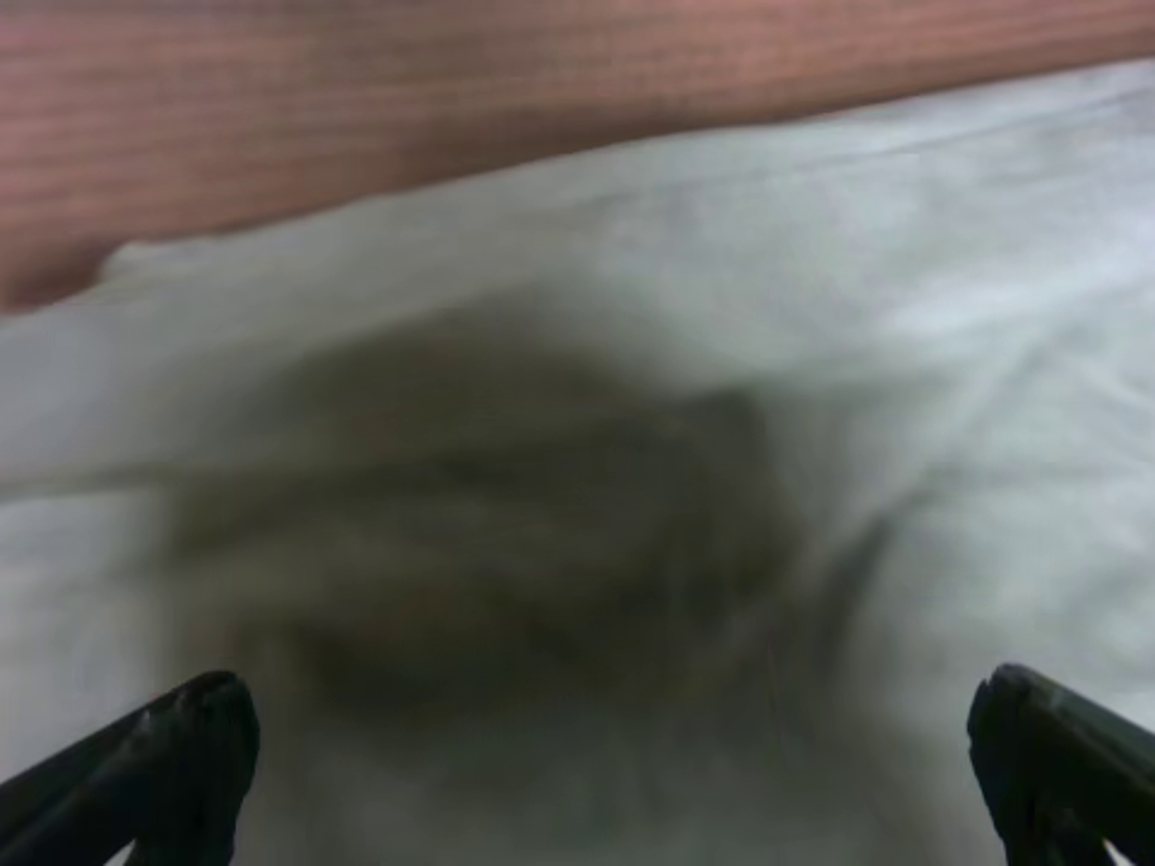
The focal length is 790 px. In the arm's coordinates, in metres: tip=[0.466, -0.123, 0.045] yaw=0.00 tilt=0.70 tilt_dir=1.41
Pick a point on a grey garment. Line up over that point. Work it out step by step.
Grey garment: at (607, 455)
Going straight down, the gripper lands at: (574, 678)
Error right in the picture ≈ 0.006 m
Error up in the picture ≈ 0.043 m
Picture right, in the arm's axes = (cos(yaw), sin(yaw)) = (cos(0.00), sin(0.00)) = (1.000, 0.000)
Picture up, in the arm's axes = (-sin(yaw), cos(yaw)) = (0.000, 1.000)
Move = error right × picture right + error up × picture up = 0.006 × (1.000, 0.000) + 0.043 × (0.000, 1.000) = (0.006, 0.043) m
New position = tip + move = (0.466, -0.123) + (0.006, 0.043) = (0.472, -0.080) m
Distance to move = √(0.006² + 0.043²) = 0.043 m
Lined up before the move (within 0.02 m)? 0.043 ≥ 0.02, so no
